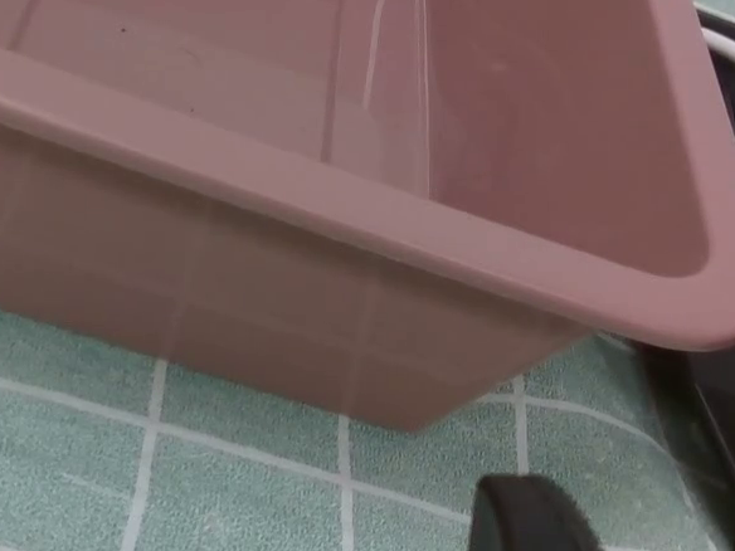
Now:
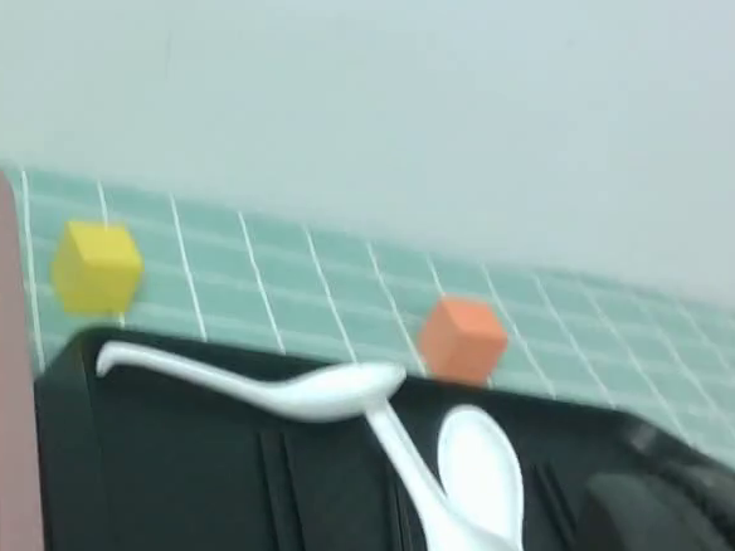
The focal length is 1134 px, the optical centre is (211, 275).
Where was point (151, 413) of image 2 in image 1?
hidden
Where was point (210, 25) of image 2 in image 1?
out of view
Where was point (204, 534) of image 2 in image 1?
out of view
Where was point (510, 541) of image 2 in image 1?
out of view
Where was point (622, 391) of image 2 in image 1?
out of view
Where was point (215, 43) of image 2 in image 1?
out of view
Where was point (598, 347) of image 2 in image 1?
out of view
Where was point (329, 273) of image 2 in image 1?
out of view
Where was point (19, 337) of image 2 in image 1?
out of view
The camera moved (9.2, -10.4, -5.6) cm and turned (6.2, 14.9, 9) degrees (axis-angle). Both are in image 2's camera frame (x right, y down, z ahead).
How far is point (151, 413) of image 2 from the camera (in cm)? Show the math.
Match in image 1: hidden, so can't triangulate
Estimated depth ≈ 54.8 cm
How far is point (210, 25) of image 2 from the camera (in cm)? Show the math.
Match in image 1: out of view, so can't triangulate
Estimated depth ≈ 65.6 cm
